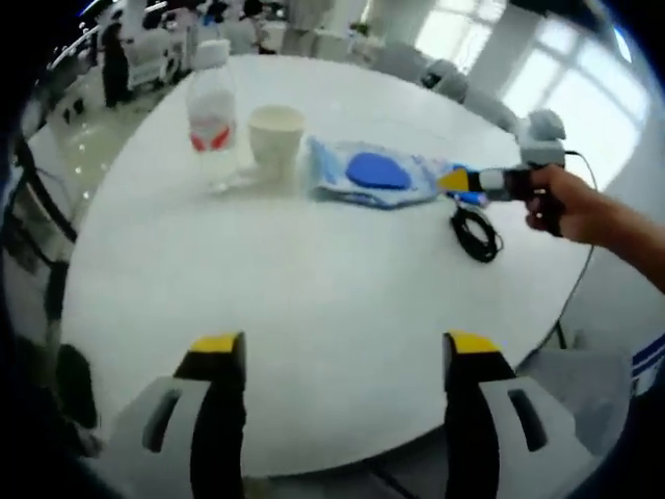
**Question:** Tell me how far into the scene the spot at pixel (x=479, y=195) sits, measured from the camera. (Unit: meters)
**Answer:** 0.381

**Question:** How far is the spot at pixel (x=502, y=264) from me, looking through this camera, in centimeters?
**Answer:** 31.3

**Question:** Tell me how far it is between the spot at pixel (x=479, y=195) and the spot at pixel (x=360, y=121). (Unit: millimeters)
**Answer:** 299

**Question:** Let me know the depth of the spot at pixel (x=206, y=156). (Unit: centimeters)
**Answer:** 18.9

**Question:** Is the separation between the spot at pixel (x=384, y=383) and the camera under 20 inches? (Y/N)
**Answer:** Y

